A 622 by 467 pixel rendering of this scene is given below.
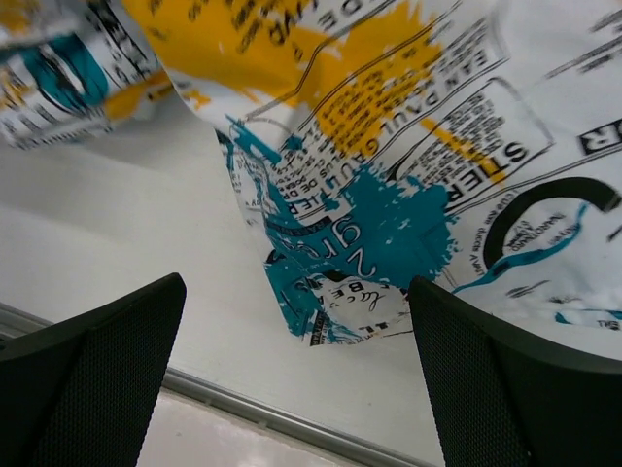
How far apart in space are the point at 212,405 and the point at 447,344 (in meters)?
0.309

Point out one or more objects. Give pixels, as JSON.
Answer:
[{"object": "shorts", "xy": [369, 224]}]

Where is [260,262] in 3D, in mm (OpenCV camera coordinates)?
(-37, 17, 279)

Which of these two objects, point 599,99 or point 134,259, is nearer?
point 599,99

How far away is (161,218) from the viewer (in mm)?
289

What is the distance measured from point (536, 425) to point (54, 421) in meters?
0.091

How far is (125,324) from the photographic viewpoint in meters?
0.102

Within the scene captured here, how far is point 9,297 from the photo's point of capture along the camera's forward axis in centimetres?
38.0

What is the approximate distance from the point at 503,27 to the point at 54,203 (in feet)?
1.124

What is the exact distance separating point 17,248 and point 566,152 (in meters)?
0.436

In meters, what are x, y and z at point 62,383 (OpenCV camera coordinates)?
(-0.051, 0.029, 0.077)

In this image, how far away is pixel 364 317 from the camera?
274 mm

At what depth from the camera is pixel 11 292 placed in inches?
14.78

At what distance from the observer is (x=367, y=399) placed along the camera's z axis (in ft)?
0.989

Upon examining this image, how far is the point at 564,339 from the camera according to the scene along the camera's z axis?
0.239m

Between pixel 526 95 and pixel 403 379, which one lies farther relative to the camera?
pixel 403 379

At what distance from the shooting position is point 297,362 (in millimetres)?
307

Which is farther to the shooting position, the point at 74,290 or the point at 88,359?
the point at 74,290
